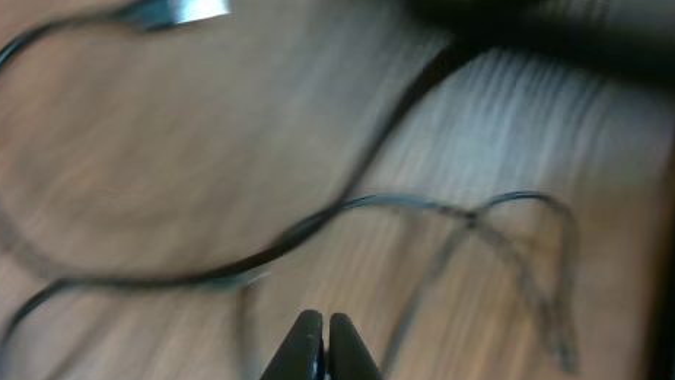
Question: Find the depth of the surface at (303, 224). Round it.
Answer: About 8in.

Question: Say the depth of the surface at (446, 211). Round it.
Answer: About 10in.

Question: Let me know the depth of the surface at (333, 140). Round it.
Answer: About 9in.

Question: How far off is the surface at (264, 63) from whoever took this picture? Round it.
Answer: About 8in.

